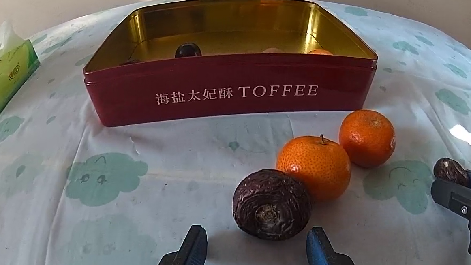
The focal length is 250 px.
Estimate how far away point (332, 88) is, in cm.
18.3
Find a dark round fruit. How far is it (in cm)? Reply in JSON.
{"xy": [187, 50], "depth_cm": 21.9}
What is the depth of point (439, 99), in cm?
23.5
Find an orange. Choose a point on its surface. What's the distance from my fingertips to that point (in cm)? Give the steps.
Where the fingertips would meet: pixel (255, 231), depth ≈ 13.1 cm
Orange: pixel (318, 161), depth ≈ 12.3 cm
Ahead = object depth - fingertip depth = 12.3 - 13.1 = -0.8 cm
Right of the fingertips ≈ 3.2 cm
Down from the fingertips ≈ -3.7 cm
Straight-line distance = sqrt(ahead^2 + right^2 + down^2) = sqrt((-0.8)^2 + 3.2^2 + (-3.7)^2) = 5.0 cm
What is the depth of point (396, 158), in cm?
17.1
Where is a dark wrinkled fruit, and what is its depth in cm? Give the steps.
Pixel: (270, 206)
Opposite edges: (235, 190), (308, 220)
Size in the image = sqrt((308 - 235)^2 + (220 - 190)^2) = 79 px
True size ≈ 3.7 cm
Distance = focal length * true size / size in the image = 250 * 3.7 / 79 = 11.7 cm
